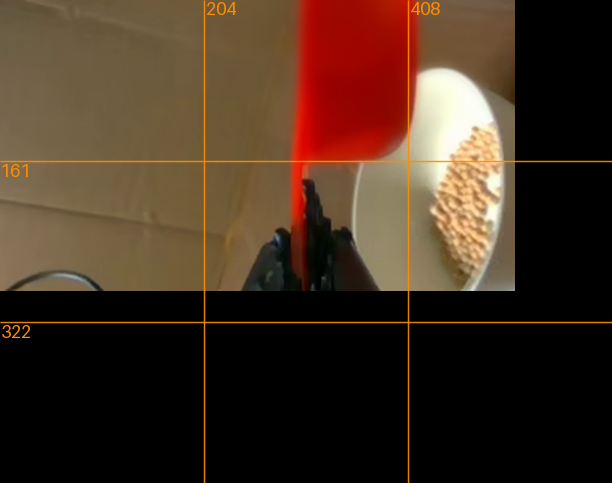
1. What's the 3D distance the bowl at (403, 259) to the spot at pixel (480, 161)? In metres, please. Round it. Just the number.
0.09
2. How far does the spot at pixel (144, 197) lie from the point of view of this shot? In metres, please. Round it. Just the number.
1.12
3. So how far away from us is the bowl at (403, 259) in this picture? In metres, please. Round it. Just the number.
0.40
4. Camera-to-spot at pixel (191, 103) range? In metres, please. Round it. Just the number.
1.10
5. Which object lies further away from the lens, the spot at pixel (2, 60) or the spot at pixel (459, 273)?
spot at pixel (2, 60)
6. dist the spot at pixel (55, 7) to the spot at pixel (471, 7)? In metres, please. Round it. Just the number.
0.80
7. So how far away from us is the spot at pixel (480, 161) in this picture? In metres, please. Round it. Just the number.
0.37
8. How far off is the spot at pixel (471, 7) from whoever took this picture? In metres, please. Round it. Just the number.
0.49
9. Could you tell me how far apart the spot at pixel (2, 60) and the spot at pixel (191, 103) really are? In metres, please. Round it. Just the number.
0.36
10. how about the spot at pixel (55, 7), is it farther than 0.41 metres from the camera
Yep
